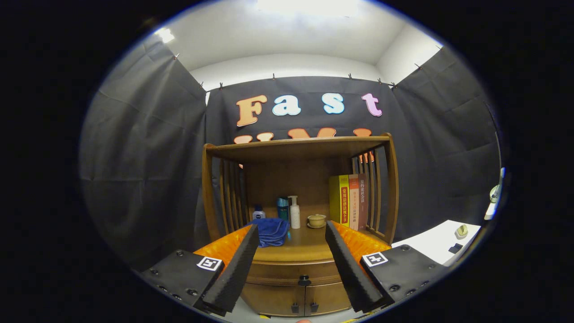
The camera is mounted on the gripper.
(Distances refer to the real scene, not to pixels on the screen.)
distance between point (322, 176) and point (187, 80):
145.9 centimetres
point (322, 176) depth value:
71.2 centimetres
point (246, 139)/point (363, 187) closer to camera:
Point (363, 187)
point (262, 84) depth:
119.1 centimetres
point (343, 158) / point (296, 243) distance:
51.1 centimetres
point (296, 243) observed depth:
47.4 centimetres
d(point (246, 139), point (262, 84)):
66.9 centimetres
